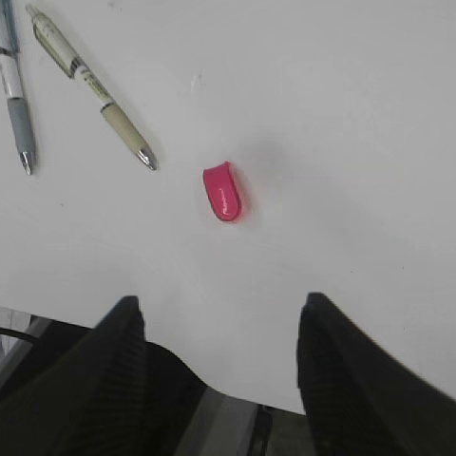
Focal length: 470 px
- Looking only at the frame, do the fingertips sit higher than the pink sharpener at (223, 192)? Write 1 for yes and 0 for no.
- 0
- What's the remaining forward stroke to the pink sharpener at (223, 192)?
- 6.5 inches
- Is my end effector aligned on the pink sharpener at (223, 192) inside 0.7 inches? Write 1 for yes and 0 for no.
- 0
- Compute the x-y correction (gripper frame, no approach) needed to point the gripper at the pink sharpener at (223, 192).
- 0.2 inches right and 1.4 inches down
